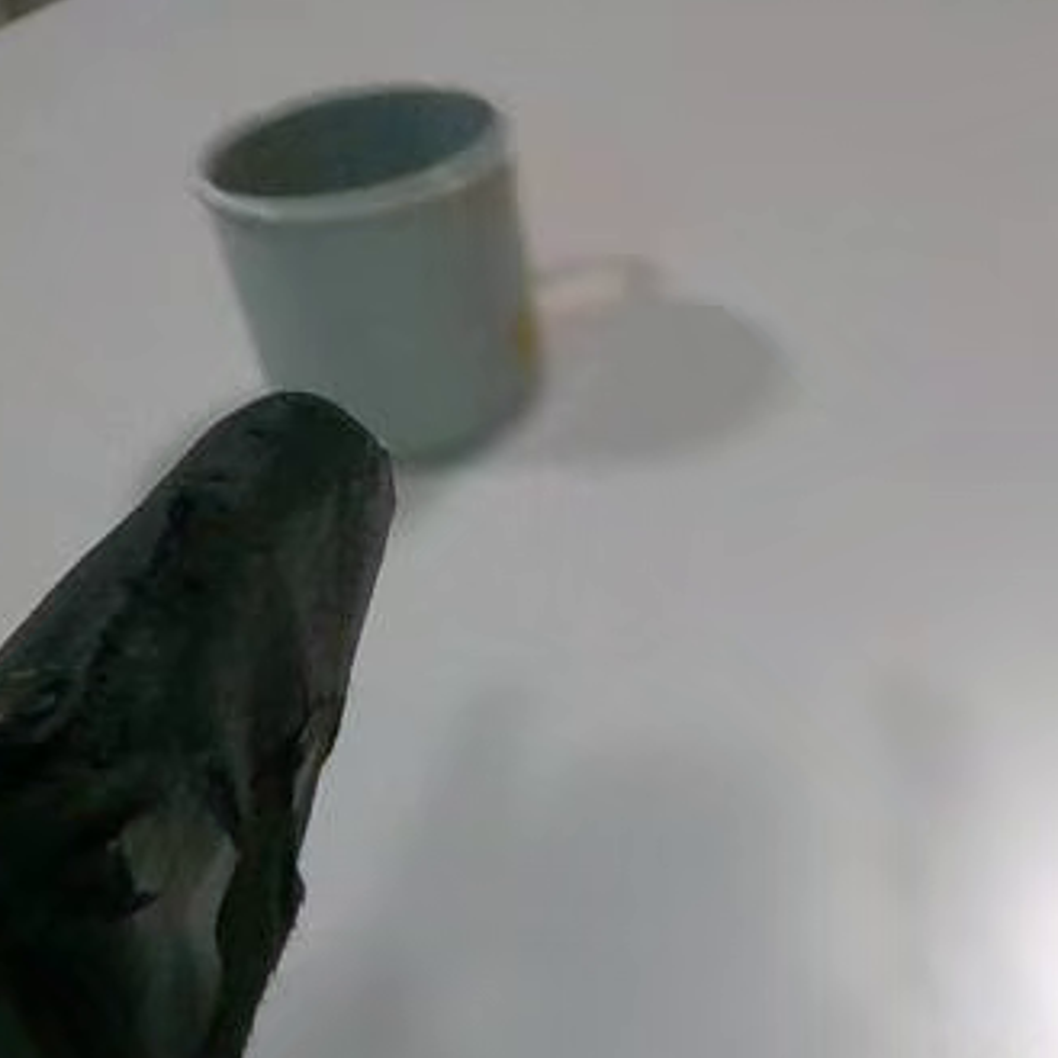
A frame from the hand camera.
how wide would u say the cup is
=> 7.6cm
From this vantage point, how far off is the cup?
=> 31.9cm
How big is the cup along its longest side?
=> 10.8cm
